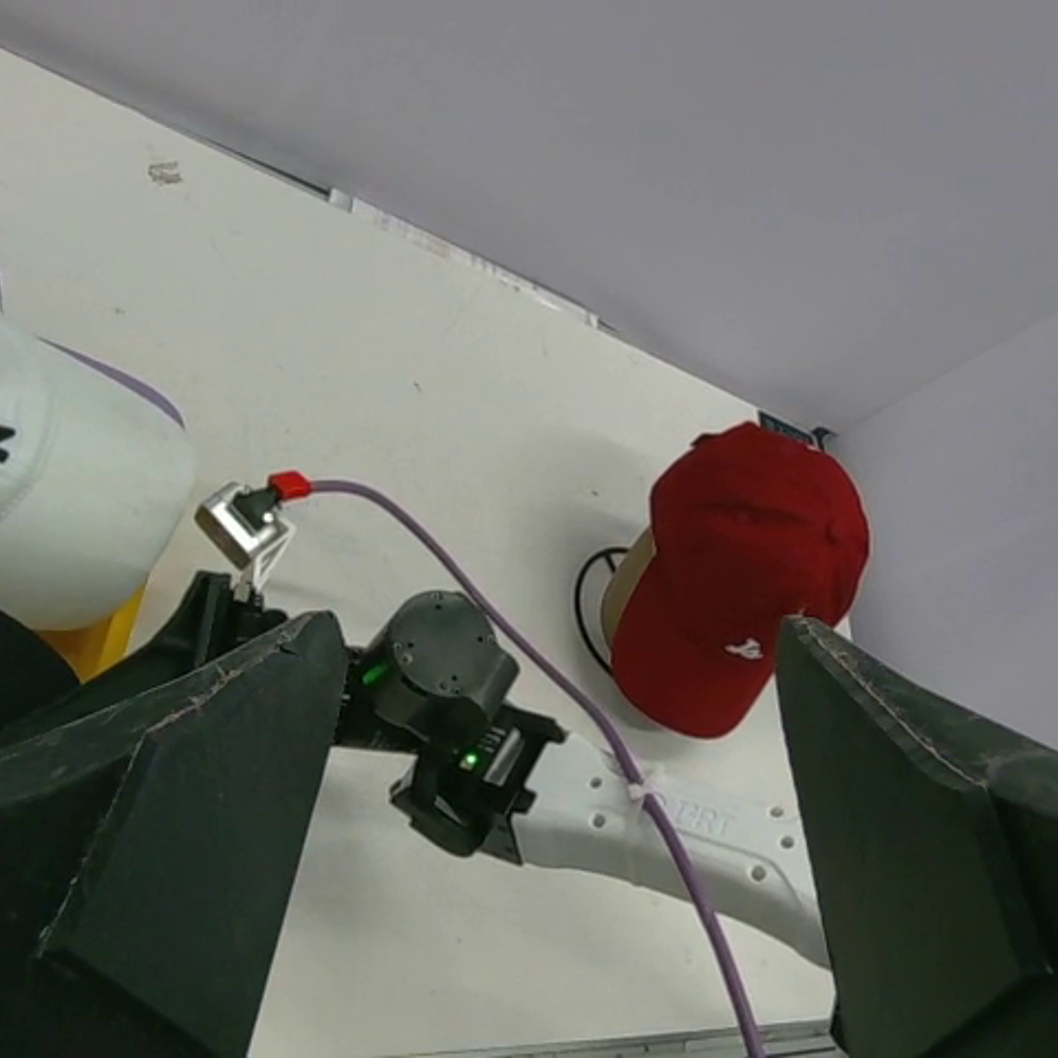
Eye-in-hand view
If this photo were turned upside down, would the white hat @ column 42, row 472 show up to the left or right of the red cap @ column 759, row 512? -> right
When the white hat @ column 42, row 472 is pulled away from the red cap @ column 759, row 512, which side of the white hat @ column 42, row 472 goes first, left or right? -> left
